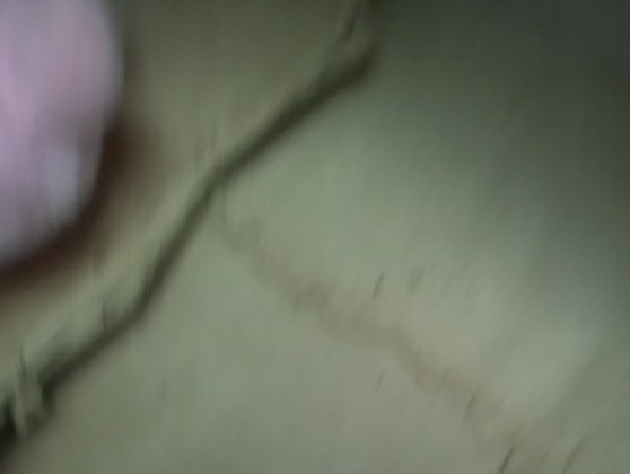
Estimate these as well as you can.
Prompt: Which of pixel (30, 1) or pixel (353, 64) is the shorter distance from the camera? Format: JSON
Response: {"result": "pixel (30, 1)"}

Prompt: Let me know the depth of pixel (147, 102). (in centimetres) Format: JSON
Response: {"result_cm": 15.5}

Prompt: If you measured straight from pixel (326, 235) to pixel (353, 208) with a ruler, what would you get (centimetres)? Format: JSON
Response: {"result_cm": 0.8}

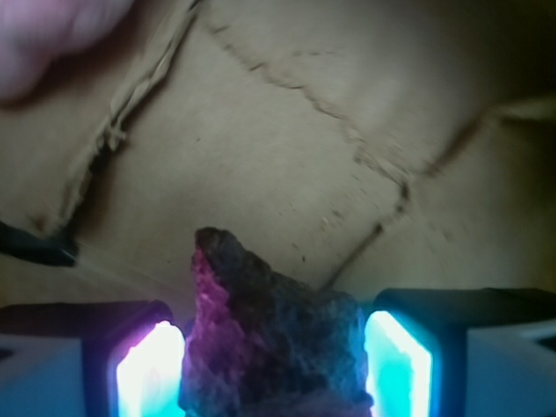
Prompt: Which of pixel (474, 269) or pixel (99, 194) is the shorter distance from the camera? Format: JSON
Response: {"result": "pixel (99, 194)"}

Prompt: Let me know the depth of pixel (266, 34). (in centimetres) Format: JSON
Response: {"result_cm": 10.9}

Prompt: If you measured straight from pixel (82, 95) to pixel (123, 138) with a ruler, what would you get (centimetres)? Format: JSON
Response: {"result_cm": 2.1}

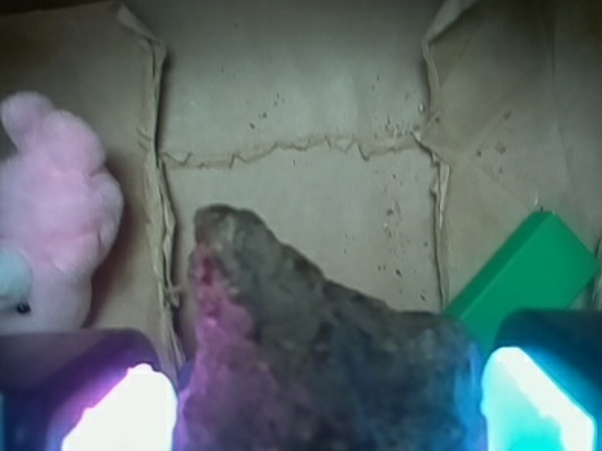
Prompt: Which of pixel (51, 145) or pixel (389, 184) is the shorter distance from the camera? Format: JSON
Response: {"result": "pixel (51, 145)"}

Prompt: Let me know the depth of pixel (437, 34). (in centimetres) Format: JSON
Response: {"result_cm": 20.9}

Prompt: If you measured straight from pixel (473, 74) to pixel (574, 187) with a ruler, what would you get (centimetres)? Format: JSON
Response: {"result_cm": 6.6}

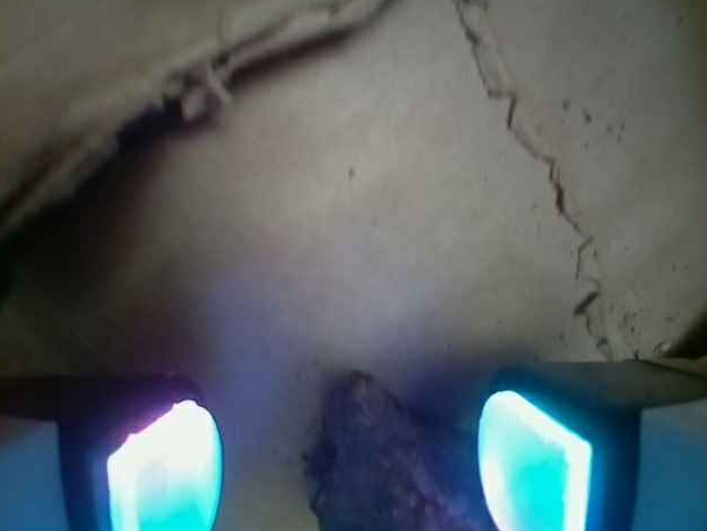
Prompt: Which of pixel (175, 331) or pixel (664, 289) is the shorter distance from the camera? Format: JSON
Response: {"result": "pixel (175, 331)"}

Prompt: Let me know the depth of pixel (305, 207). (in centimetres) Format: JSON
Response: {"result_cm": 7.1}

Prompt: If you measured straight from pixel (659, 230) to pixel (664, 289) with a ruler, what would you get (centimetres)? Format: JSON
Response: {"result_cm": 1.6}

